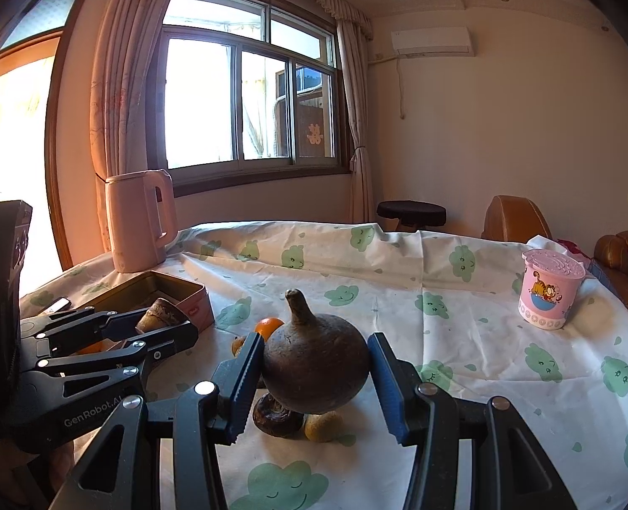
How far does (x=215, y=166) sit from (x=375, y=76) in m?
1.96

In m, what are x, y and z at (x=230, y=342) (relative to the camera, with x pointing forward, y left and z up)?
(0.257, 0.091, -0.093)

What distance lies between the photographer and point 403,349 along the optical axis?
0.23 metres

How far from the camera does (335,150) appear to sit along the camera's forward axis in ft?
7.34

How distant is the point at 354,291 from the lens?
36.3 centimetres

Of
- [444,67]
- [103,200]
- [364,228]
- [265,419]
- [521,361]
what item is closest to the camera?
[265,419]

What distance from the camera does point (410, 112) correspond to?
2.10 m

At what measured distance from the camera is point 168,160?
3.845 feet

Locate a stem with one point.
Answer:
(300,309)

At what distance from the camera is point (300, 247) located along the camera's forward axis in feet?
1.49

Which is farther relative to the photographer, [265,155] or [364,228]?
[265,155]

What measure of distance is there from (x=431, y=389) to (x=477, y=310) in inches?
11.18

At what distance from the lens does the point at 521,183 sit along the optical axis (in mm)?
1645

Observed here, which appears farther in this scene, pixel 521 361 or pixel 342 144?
pixel 342 144

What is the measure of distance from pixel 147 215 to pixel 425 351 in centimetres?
55.3

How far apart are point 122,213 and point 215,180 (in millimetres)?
992

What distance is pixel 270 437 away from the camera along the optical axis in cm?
15.0

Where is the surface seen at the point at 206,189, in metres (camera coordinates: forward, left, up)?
(1.312, 0.594, 0.369)
